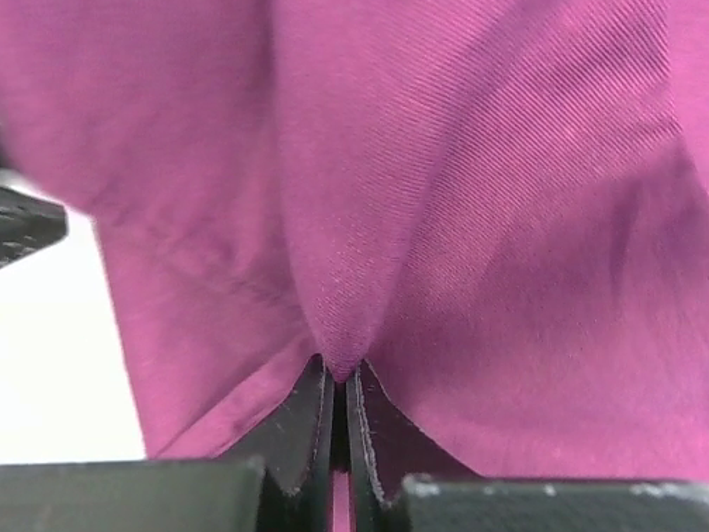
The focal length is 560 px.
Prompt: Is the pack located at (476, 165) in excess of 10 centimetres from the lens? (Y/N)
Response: Y

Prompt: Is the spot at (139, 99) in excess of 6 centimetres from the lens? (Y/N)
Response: Y

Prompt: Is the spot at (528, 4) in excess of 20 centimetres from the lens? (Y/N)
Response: N

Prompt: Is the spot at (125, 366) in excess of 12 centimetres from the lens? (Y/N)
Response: Y

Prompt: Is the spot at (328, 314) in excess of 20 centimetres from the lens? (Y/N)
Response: N

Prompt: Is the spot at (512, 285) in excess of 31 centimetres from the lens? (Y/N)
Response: N

